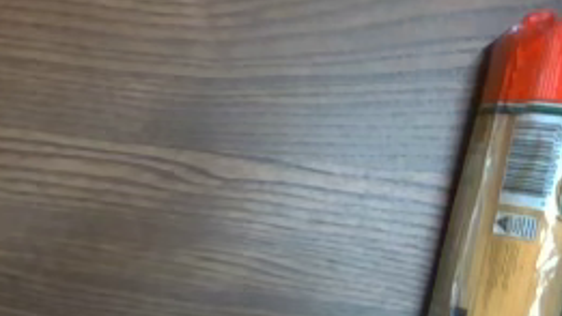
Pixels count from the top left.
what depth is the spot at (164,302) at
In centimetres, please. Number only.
37.1
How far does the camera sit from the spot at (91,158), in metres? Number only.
0.377
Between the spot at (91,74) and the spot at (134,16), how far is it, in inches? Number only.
1.6
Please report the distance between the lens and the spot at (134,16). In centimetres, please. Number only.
38.6
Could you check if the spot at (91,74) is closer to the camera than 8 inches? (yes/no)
No
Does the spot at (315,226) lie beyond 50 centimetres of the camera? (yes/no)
No
